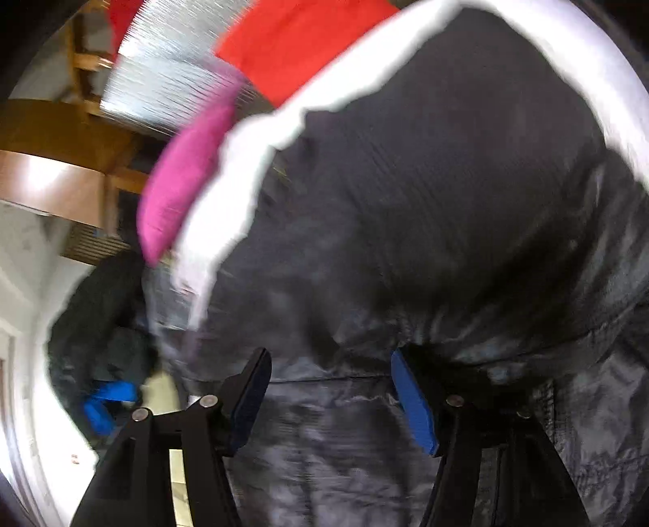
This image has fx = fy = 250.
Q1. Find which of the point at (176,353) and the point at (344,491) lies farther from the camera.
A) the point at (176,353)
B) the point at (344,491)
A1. A

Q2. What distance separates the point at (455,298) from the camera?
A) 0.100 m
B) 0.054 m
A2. A

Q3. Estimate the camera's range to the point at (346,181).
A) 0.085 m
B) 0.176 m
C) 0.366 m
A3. B

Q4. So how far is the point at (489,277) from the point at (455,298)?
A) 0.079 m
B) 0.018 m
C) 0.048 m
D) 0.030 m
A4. B

